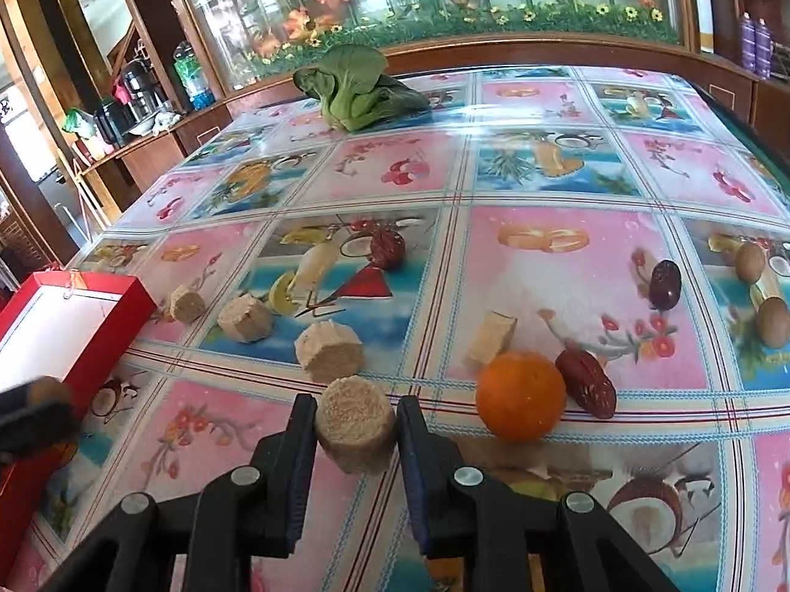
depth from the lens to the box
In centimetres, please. 27.3 cm
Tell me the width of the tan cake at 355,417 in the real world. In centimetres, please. 2.3 cm
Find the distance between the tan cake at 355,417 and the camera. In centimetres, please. 10.5 cm
